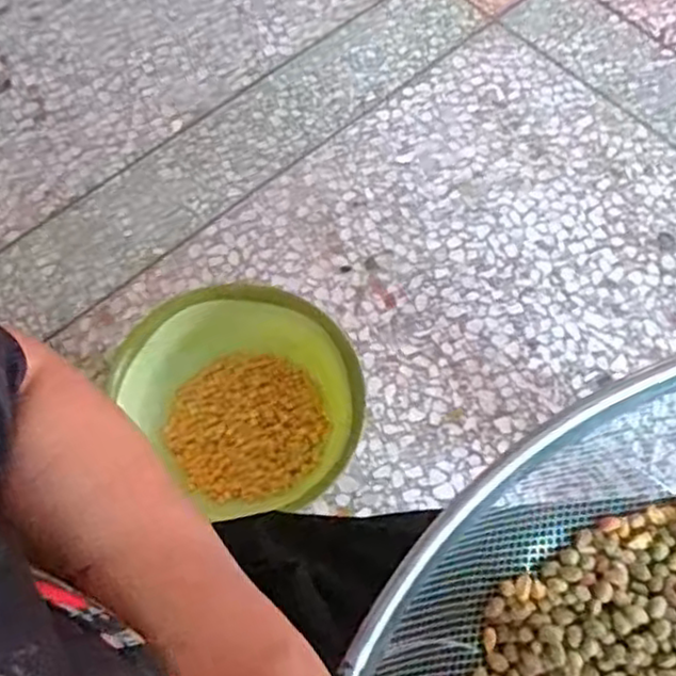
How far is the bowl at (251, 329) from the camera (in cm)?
81.5
